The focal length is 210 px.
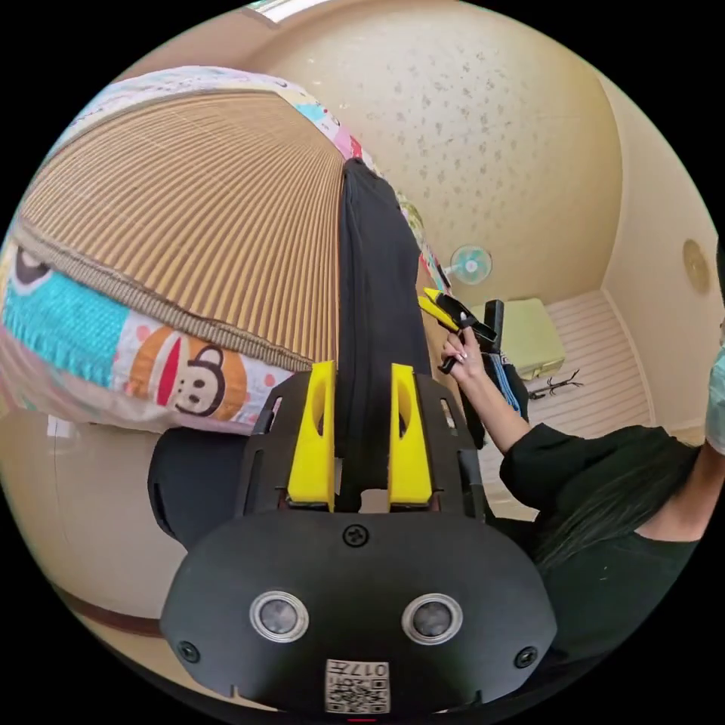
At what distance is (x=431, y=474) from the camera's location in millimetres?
67

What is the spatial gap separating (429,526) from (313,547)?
0.101 feet

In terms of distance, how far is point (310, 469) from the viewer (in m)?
0.068

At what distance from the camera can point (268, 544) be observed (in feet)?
0.134

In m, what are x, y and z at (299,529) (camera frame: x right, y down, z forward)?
(-0.018, 0.042, 0.045)

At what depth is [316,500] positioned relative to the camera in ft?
0.196

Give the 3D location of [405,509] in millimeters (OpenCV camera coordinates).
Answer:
(12, 45, 59)

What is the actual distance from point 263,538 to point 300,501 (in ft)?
0.061

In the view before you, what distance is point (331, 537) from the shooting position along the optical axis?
0.044m

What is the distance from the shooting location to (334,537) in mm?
44

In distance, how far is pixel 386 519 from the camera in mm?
49

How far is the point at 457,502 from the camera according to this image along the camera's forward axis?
58mm

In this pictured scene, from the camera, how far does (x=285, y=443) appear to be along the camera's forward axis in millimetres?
76

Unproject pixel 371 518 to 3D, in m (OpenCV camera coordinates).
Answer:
(0.001, 0.040, 0.049)
